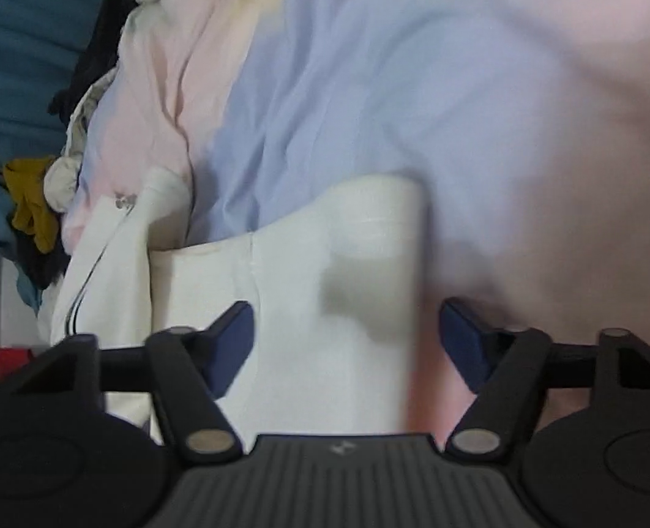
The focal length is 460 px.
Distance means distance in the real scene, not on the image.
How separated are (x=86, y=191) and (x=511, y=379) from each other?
51.1cm

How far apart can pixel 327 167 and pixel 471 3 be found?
95 millimetres

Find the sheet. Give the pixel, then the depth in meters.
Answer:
(583, 68), 0.114 meters

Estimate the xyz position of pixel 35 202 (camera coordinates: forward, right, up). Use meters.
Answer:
(0.992, -0.743, 0.136)

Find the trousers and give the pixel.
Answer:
[338, 287]

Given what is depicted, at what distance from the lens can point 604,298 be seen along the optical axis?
0.385 ft

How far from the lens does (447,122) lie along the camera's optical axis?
0.16 m

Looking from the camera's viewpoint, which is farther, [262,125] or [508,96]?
[262,125]

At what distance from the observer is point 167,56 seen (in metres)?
0.35

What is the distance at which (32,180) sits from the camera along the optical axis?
3.289 ft

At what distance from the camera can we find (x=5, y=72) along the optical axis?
1128 mm

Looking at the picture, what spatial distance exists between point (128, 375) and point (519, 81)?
0.14m

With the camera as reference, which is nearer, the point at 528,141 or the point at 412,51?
the point at 528,141

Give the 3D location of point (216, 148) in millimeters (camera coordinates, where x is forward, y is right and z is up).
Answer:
(280, -70, 72)

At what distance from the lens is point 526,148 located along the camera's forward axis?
0.13 metres

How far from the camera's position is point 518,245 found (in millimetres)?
136

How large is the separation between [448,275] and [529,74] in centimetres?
7.5

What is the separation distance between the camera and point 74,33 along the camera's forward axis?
3.961ft

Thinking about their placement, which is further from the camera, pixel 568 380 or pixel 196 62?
pixel 196 62
